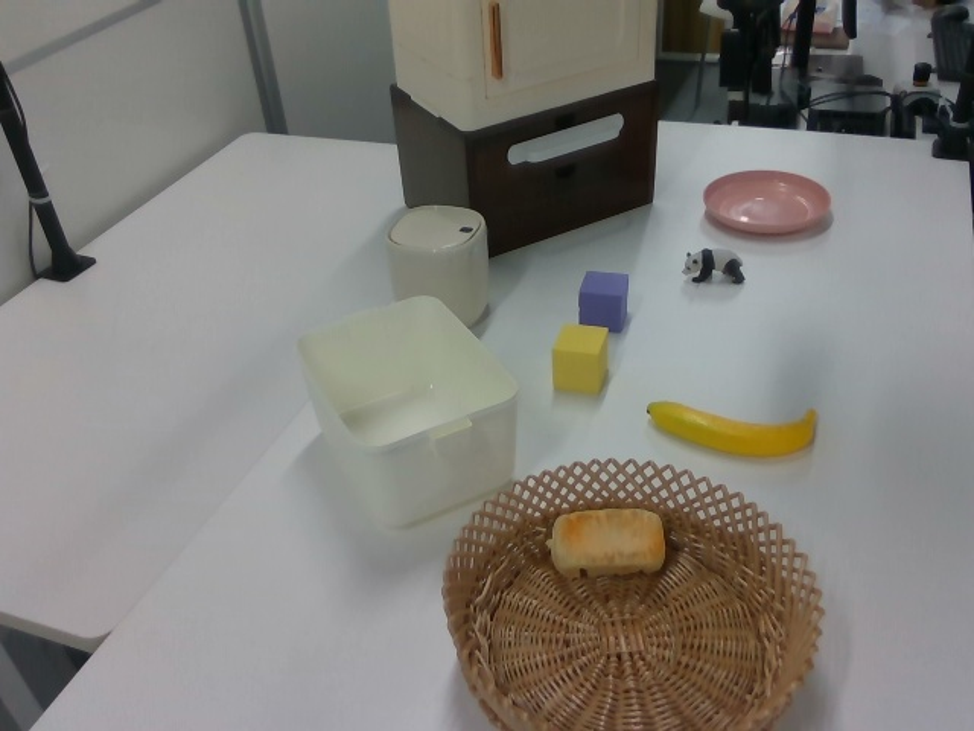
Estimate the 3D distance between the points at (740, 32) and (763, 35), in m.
0.047
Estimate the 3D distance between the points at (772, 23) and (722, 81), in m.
0.097
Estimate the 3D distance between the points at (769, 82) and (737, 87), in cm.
12.0
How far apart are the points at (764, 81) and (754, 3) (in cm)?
13.5
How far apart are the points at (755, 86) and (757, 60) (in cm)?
10.2
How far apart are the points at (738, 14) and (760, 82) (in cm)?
13.0
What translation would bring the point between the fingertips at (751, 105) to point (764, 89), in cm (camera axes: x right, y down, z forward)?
2.4, -2.7, 2.6
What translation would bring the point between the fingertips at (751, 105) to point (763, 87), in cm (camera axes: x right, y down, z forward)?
2.2, -2.9, 2.6
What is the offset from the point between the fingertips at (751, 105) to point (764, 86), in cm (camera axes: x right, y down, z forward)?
2.3, -3.0, 2.4
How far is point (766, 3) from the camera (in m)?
0.976
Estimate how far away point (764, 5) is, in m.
0.976
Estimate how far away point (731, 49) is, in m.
0.980
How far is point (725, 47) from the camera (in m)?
0.982
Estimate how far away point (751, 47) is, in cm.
100.6
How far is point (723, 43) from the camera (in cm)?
98.0
